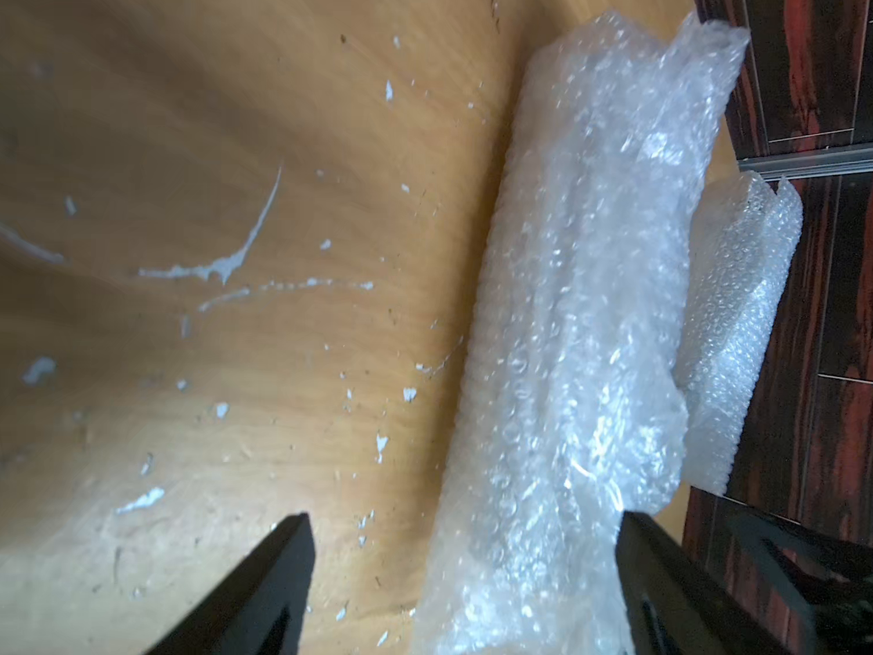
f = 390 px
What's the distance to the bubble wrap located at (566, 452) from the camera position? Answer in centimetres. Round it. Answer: Around 17 centimetres
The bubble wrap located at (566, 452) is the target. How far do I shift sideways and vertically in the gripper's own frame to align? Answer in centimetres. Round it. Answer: 5 centimetres right, 4 centimetres down
